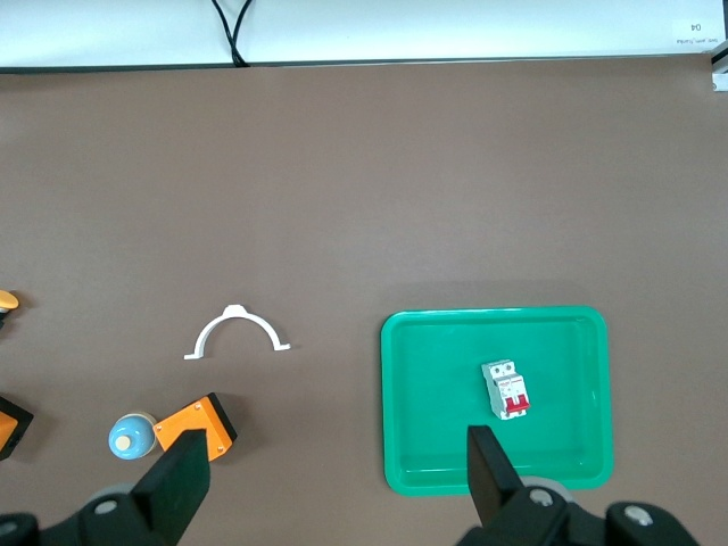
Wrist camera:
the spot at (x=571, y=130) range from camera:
68.6 cm
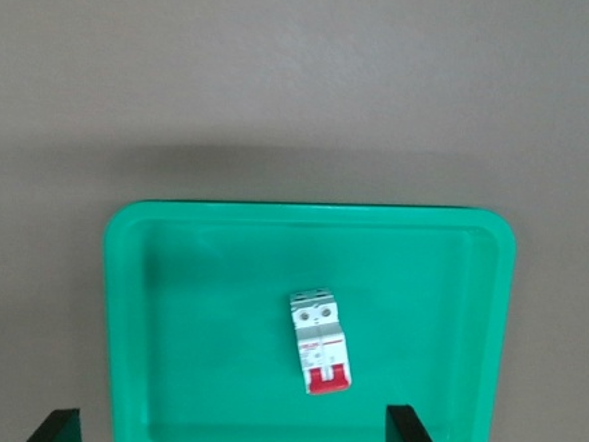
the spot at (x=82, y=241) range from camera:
42.8 cm
